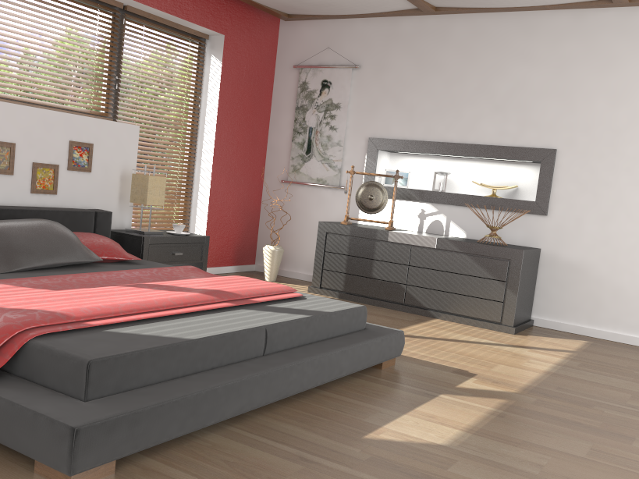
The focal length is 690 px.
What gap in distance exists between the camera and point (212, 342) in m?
2.53

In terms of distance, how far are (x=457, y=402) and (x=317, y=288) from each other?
2.76m

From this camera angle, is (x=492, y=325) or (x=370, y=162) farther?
(x=370, y=162)

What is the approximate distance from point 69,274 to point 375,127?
3.51m

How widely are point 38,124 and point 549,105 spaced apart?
3716 mm

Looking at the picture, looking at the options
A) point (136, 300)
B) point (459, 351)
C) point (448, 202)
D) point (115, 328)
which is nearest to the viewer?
point (115, 328)

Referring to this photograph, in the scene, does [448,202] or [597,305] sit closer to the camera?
[597,305]

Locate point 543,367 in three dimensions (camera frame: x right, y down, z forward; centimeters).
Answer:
(130, 74, 405)

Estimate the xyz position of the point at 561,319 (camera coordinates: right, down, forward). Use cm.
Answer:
(185, 61, 536)

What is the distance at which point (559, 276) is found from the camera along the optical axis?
17.6 ft

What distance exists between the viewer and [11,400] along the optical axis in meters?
1.96

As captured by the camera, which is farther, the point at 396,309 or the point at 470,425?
the point at 396,309

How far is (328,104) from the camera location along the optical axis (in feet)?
20.9

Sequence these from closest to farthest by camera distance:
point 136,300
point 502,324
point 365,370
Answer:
1. point 136,300
2. point 365,370
3. point 502,324

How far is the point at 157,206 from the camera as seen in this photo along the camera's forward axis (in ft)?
19.0

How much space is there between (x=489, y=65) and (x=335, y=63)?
4.70 feet

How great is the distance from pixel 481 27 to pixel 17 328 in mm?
4601

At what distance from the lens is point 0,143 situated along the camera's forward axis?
4170mm

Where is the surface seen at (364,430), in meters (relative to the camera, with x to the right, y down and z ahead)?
(0.17, 0.72, 2.62)

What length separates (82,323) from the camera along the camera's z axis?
2.40m

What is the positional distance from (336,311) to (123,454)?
1.52 metres

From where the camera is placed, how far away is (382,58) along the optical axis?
20.0 ft

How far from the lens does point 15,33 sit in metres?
4.47
